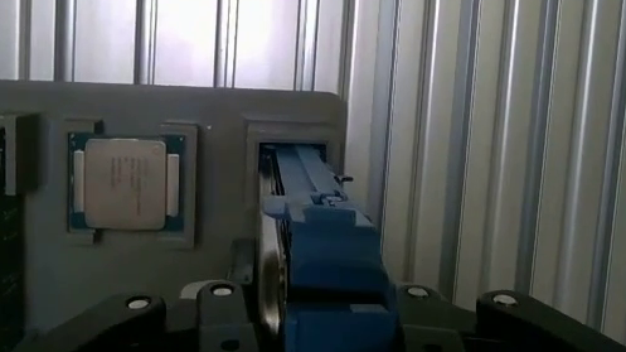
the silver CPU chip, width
37 mm
